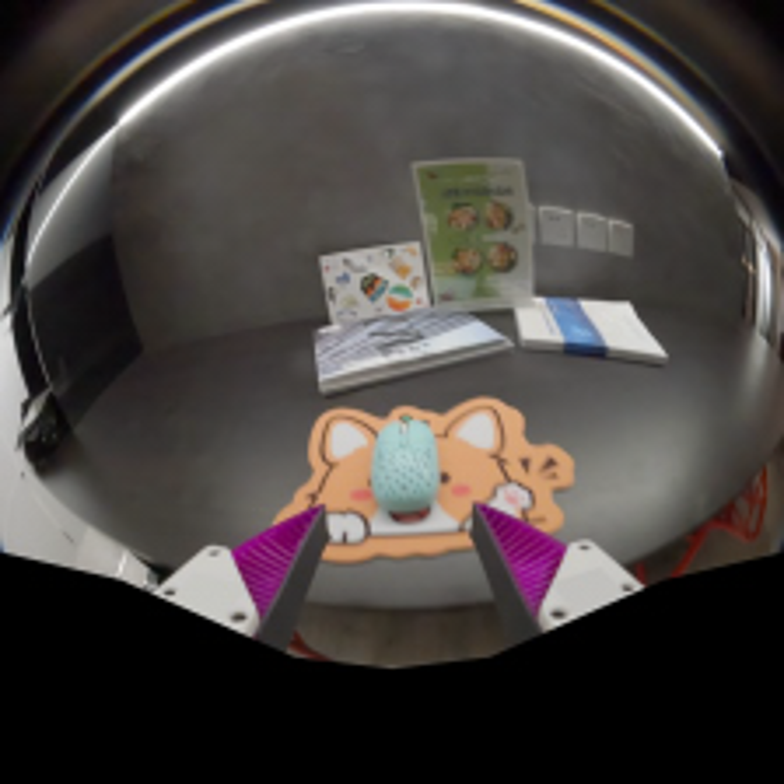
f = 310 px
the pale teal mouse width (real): 5 centimetres
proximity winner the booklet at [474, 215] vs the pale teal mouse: The pale teal mouse
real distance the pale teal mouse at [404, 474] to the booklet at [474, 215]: 48 centimetres
